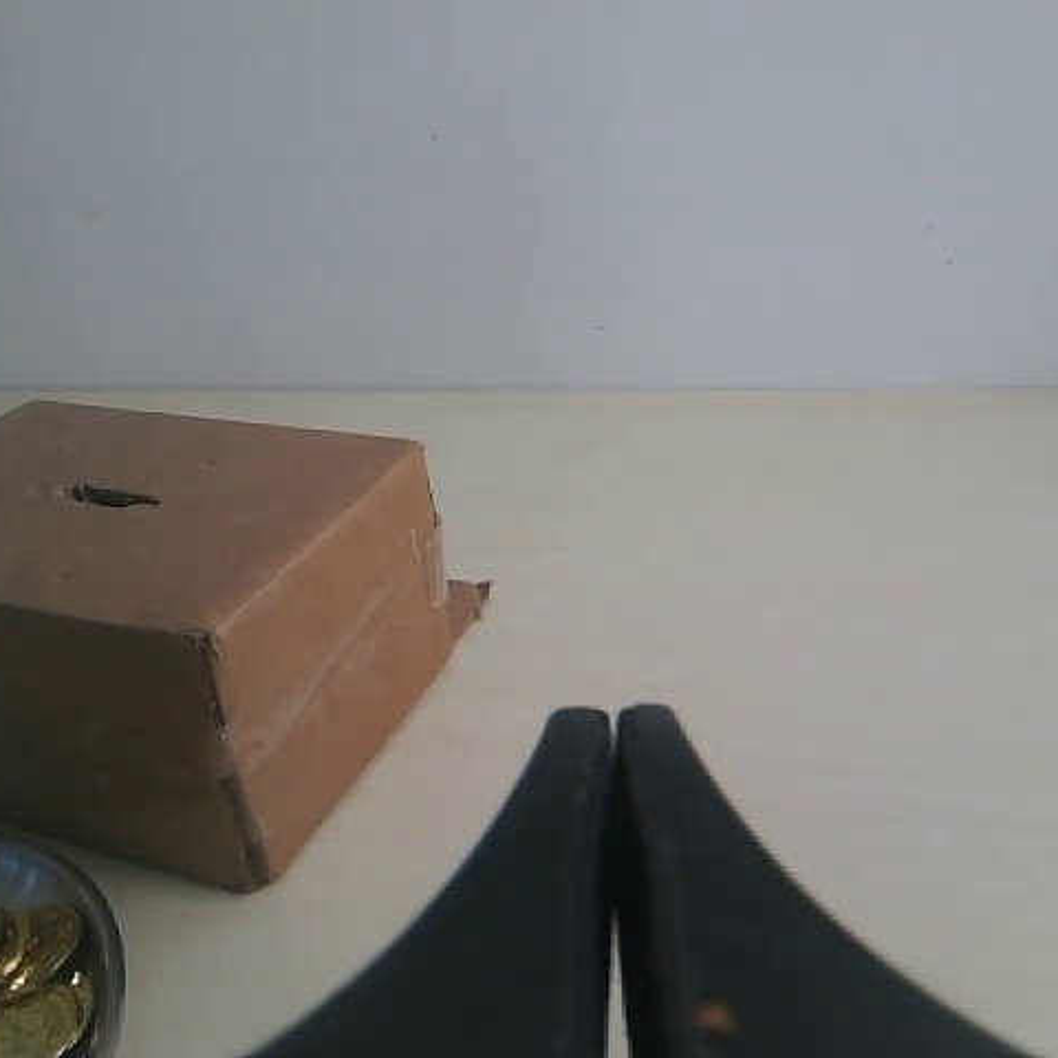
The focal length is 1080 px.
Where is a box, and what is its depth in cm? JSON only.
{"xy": [166, 618], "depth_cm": 33.0}
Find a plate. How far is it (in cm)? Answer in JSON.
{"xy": [87, 907], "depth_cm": 35.8}
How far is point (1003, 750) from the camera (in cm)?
41.6
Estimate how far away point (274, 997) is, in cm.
34.2
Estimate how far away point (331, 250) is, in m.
0.723
